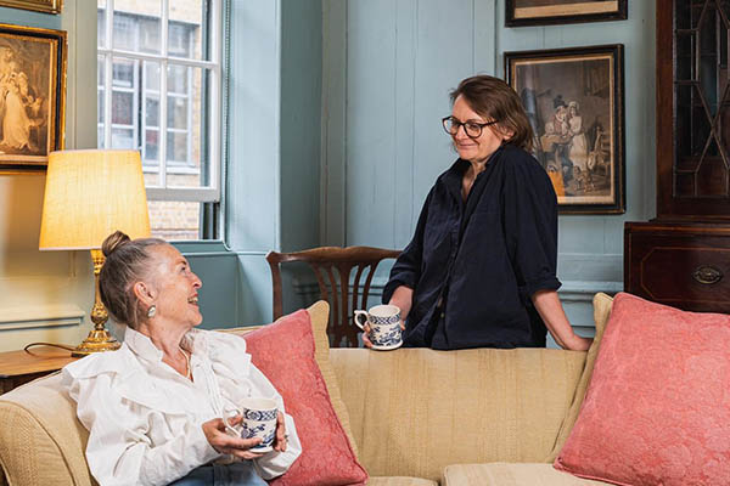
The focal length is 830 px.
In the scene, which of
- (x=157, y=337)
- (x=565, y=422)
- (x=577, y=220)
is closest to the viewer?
(x=157, y=337)

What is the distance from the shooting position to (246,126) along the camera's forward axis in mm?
3787

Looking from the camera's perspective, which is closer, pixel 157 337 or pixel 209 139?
pixel 157 337

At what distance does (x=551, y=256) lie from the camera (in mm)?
2342

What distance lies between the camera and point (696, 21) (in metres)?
2.99

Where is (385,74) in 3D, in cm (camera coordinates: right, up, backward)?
(9, 79, -393)

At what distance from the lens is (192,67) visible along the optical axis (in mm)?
3736

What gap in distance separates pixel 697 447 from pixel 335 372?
3.07 ft

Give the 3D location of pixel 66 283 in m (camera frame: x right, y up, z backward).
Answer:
(-1.02, -0.14, -2.85)

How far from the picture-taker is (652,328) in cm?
210

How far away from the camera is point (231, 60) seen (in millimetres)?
3822

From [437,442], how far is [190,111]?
7.01 feet

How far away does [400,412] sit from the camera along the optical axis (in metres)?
2.24

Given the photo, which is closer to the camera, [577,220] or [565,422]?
[565,422]

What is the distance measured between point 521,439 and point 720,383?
522 millimetres

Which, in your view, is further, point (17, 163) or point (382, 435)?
point (17, 163)

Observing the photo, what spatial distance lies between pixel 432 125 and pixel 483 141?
1457 mm

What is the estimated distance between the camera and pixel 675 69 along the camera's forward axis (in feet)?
9.88

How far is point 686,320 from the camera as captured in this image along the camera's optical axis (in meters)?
2.10

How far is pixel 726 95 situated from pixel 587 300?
3.35 ft

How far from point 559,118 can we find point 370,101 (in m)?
0.90

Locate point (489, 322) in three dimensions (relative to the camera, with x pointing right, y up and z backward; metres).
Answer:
(0.35, -0.23, -2.38)

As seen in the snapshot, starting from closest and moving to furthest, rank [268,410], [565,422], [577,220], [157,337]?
[268,410] → [157,337] → [565,422] → [577,220]
